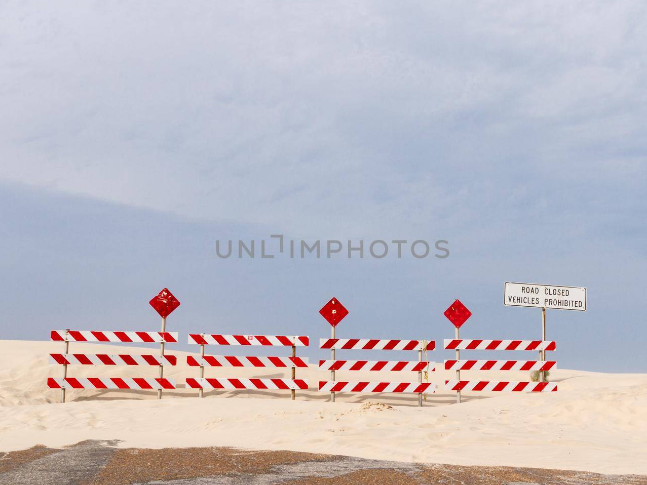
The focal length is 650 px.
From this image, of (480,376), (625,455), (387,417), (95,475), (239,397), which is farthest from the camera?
(480,376)

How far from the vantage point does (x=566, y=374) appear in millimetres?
22639

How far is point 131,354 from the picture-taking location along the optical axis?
50.8 ft

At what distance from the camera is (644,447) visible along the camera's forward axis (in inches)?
366

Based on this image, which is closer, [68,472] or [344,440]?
[68,472]

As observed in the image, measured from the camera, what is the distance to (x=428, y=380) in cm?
1519

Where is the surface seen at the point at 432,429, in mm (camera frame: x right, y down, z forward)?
(1619, 2772, 9588)

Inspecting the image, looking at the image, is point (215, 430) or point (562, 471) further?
point (215, 430)

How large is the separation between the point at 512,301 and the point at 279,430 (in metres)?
9.16

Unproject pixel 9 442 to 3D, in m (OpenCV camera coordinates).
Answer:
(-4.41, 2.81, 9.16)

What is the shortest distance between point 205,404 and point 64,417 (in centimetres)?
256

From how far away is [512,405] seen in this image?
1440cm

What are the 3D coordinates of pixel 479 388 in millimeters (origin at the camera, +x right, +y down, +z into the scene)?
(3753, 3520, 15583)

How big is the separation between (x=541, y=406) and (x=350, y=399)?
4.61m

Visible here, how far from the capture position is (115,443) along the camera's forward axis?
904 cm

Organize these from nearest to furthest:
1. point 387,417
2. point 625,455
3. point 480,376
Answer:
point 625,455 < point 387,417 < point 480,376

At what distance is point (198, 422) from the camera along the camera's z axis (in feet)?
36.2

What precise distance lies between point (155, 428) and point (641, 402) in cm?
936

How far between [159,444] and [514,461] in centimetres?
473

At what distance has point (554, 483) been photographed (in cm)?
638

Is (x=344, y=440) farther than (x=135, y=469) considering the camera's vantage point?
Yes

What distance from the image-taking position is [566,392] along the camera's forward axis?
15.3m

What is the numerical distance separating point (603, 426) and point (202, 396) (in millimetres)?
9298
